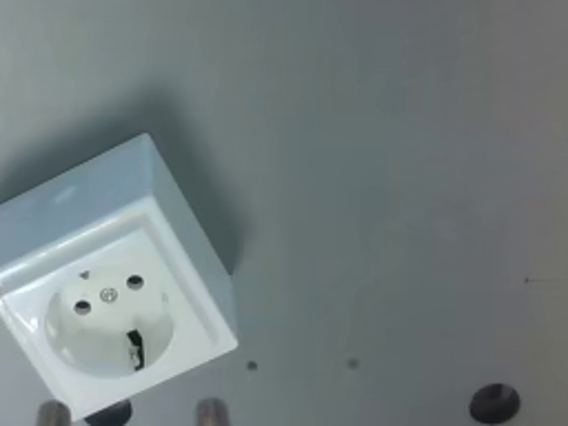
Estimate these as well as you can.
Measured across, the white socket near (105, 278) comes to 68 millimeters.
The white socket near (105, 278) sits 421 millimeters from the camera.
